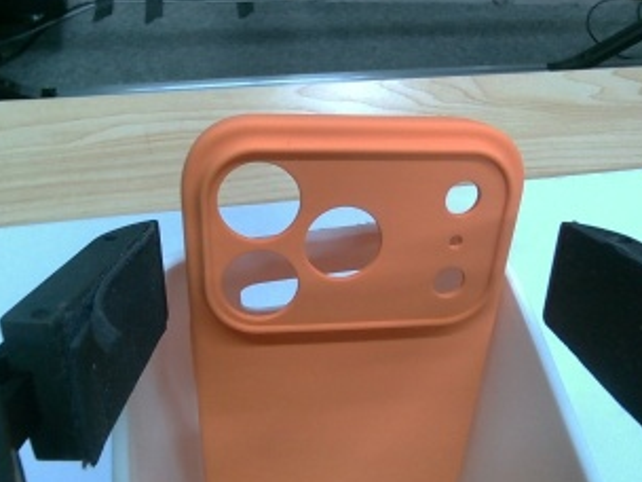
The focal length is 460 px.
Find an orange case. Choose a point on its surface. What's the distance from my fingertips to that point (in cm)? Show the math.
Where the fingertips would meet: at (347, 269), depth ≈ 11.4 cm
Orange case: at (341, 377), depth ≈ 9.9 cm
Ahead = object depth - fingertip depth = 9.9 - 11.4 = -1.5 cm
Right of the fingertips ≈ -0.2 cm
Down from the fingertips ≈ 2.2 cm
Total distance = sqrt(ahead^2 + right^2 + down^2) = sqrt((-1.5)^2 + (-0.2)^2 + 2.2^2) = 2.7 cm
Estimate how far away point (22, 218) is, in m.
0.24
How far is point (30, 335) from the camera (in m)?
0.06
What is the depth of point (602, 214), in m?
0.25
